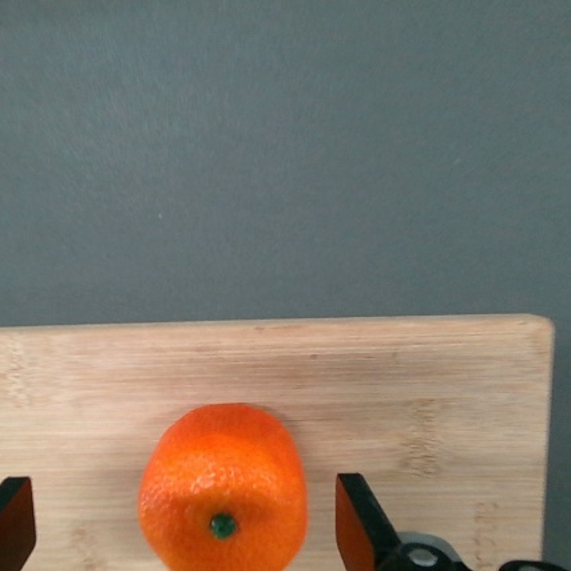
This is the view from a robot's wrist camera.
Question: In the picture, do the jaws of the gripper sit to the left or to the right of the wooden cutting board @ (431, 407)?
A: left
B: right
Answer: A

Question: In the picture, would the wooden cutting board @ (431, 407) be moved right or left to get to the orange @ (222, 498)?
A: left
B: right
Answer: A

Question: Considering only down and up in the image, which one backs the gripper off from the wooden cutting board @ (431, 407)?
A: down
B: up
Answer: A

Question: Going by the picture alone, is the orange @ (222, 498) up or down from the wooden cutting board @ (431, 407)? Choose one.
A: down
B: up
Answer: A

